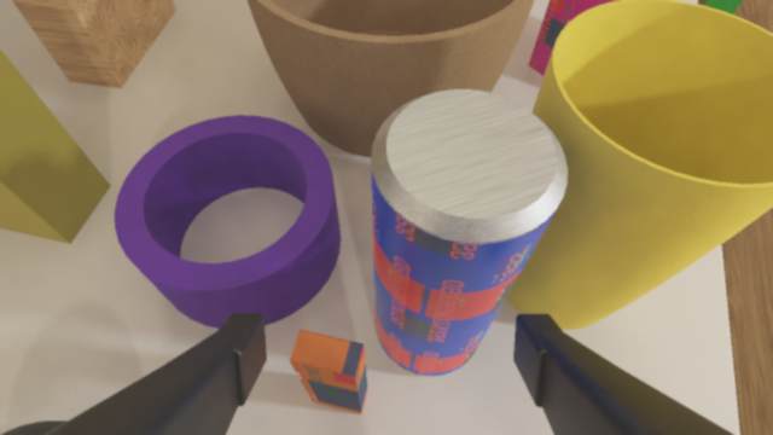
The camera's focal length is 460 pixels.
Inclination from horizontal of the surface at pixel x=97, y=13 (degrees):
90
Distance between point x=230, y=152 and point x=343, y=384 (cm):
14.5
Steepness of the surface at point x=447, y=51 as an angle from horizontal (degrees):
88
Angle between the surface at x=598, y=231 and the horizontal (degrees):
88
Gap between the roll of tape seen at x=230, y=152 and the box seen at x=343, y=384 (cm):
3.6
